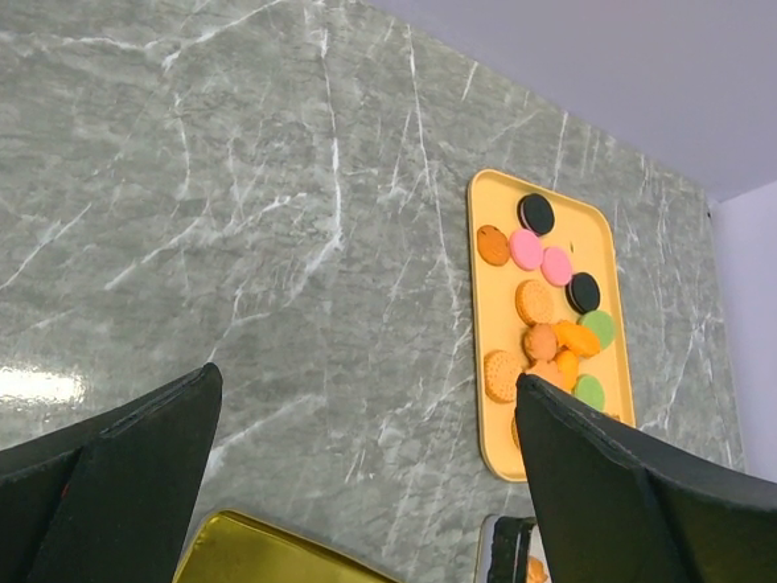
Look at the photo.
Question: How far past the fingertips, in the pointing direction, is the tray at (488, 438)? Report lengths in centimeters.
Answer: Approximately 13.5 centimeters.

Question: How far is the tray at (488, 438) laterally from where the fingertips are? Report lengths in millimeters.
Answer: 96 millimeters to the right.

